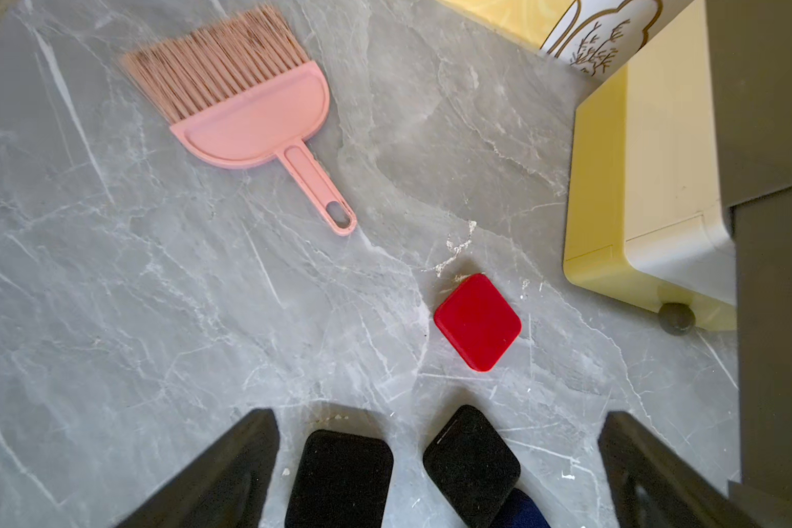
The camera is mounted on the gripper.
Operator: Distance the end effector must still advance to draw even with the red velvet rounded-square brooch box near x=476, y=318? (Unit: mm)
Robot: Estimated 152 mm.
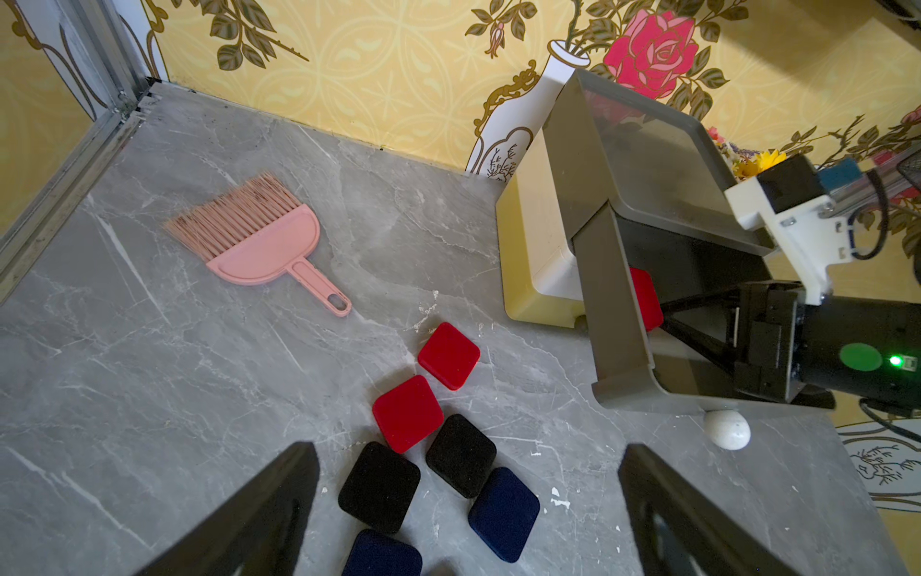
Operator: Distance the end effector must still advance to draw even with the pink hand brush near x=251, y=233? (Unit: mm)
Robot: Estimated 279 mm.
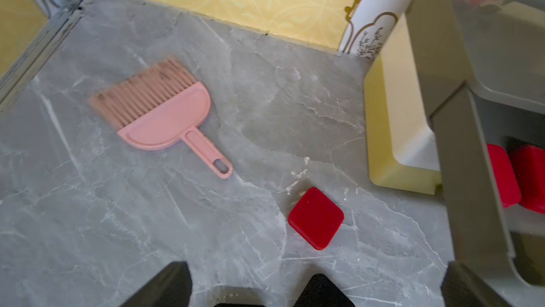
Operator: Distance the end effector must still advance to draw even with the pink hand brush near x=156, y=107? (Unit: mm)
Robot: Estimated 272 mm.
